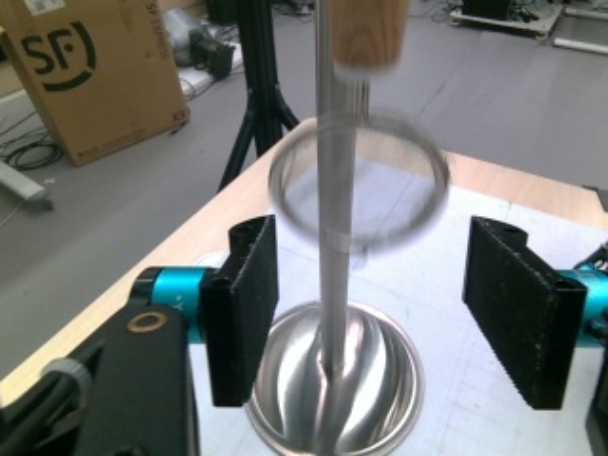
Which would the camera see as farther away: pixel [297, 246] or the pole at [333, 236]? Pixel [297, 246]
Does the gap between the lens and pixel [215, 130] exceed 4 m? No
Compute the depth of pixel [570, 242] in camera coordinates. 0.44 m
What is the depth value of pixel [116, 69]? 1.62 m
